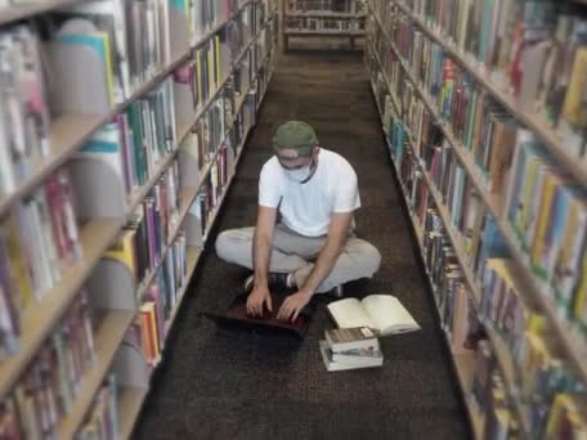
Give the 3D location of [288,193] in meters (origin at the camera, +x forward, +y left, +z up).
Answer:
(2.59, 0.02, 0.11)

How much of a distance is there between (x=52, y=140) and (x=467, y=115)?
1.41 meters

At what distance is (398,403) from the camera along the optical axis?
211 centimetres

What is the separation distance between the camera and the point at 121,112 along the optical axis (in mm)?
1753

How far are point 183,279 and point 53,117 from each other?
114cm

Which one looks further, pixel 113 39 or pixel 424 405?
pixel 424 405

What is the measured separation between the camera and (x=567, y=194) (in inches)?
49.1

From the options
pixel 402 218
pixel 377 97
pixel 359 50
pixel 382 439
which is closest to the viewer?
pixel 382 439

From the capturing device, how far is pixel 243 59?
173 inches

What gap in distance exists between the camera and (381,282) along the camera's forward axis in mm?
2854

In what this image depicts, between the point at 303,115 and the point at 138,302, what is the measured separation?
3.95 meters

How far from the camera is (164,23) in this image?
82.5 inches

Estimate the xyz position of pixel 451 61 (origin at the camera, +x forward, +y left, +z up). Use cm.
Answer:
(251, -65, 66)

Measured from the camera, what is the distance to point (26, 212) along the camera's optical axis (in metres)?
1.28

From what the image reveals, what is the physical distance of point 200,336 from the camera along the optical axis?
2449mm

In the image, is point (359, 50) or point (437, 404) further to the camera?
point (359, 50)

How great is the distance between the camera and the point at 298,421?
2025mm

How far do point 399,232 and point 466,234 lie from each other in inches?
47.7

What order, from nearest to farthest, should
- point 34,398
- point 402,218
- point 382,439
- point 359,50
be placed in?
point 34,398 < point 382,439 < point 402,218 < point 359,50

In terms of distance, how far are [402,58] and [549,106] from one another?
2633 millimetres

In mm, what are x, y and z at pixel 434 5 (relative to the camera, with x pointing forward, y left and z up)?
(2924, -679, 1032)

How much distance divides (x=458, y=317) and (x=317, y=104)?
13.4 feet

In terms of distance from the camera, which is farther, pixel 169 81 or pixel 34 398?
pixel 169 81
